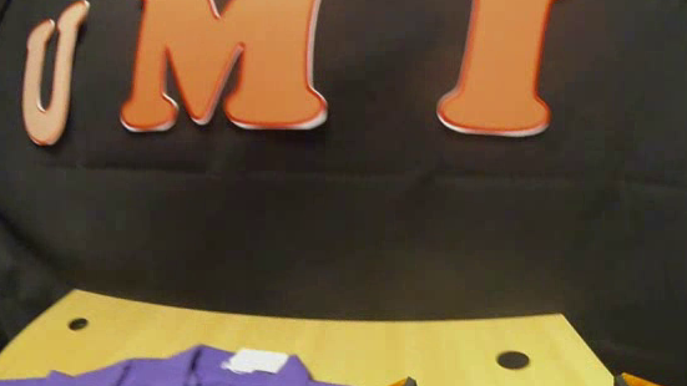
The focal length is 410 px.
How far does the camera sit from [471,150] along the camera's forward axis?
0.533 metres

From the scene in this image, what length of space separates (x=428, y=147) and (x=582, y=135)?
0.227m

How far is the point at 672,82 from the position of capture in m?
0.426

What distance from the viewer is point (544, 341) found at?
56.2 cm

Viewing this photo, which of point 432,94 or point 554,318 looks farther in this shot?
point 554,318

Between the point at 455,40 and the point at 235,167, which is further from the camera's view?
the point at 235,167

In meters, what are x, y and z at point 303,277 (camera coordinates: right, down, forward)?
(-0.074, 0.156, 0.666)

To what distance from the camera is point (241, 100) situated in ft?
1.819

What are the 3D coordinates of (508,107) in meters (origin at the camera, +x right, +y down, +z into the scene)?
(0.216, -0.135, 0.499)

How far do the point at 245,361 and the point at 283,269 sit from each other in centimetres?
18.7

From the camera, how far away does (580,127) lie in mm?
489

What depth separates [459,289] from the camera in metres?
0.634

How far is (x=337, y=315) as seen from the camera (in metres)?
0.693

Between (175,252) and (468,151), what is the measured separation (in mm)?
551

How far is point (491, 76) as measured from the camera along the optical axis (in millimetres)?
487

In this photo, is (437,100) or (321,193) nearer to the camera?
(437,100)

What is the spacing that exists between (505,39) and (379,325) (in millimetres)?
569

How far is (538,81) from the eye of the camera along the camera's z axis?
47.7 centimetres

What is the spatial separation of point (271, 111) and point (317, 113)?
69mm

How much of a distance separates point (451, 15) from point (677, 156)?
437 mm

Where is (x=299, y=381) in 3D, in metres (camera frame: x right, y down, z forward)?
(-0.086, 0.291, 0.511)
